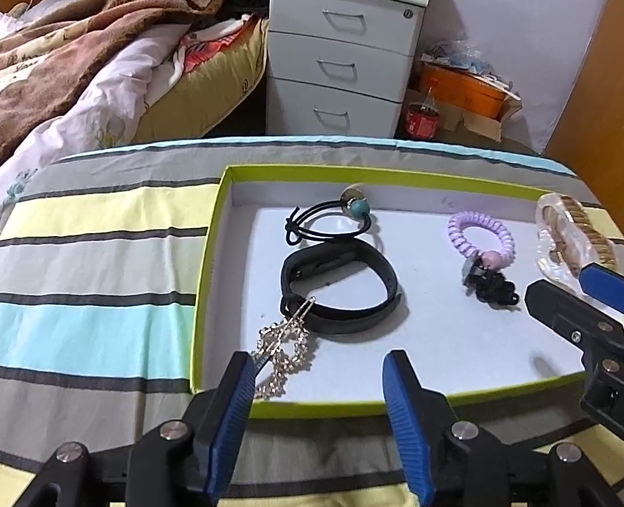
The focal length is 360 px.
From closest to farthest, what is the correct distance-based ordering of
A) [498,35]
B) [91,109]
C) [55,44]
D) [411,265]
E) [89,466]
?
[89,466]
[411,265]
[91,109]
[55,44]
[498,35]

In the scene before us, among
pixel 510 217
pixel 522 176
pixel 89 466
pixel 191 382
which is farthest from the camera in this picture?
pixel 522 176

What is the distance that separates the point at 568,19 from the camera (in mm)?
842

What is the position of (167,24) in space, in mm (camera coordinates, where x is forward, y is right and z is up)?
(653, -326, 519)

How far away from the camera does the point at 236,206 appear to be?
0.242 m

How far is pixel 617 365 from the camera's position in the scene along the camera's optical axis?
8.3 centimetres

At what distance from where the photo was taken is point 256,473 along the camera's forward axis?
139 millimetres

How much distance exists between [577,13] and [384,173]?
4.341 feet

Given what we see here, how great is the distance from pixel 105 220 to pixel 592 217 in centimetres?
44.2

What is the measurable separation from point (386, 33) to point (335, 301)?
31.87 inches

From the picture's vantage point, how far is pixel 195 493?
0.202 ft

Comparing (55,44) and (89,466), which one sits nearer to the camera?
(89,466)

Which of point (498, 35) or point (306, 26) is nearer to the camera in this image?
point (306, 26)

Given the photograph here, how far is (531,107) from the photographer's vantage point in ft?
3.742

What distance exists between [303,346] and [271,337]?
0.017 metres

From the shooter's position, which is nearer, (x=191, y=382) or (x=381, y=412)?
(x=191, y=382)

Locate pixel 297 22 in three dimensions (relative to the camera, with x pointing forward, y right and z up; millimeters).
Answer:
(789, -38, 589)

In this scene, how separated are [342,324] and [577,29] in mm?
1428

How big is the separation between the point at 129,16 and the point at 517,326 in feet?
2.922

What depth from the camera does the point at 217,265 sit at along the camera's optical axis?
197 millimetres

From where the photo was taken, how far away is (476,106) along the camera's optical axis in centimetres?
101.8

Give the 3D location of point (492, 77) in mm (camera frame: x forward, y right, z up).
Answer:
(1047, 623, 622)

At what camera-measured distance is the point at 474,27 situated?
1.005m
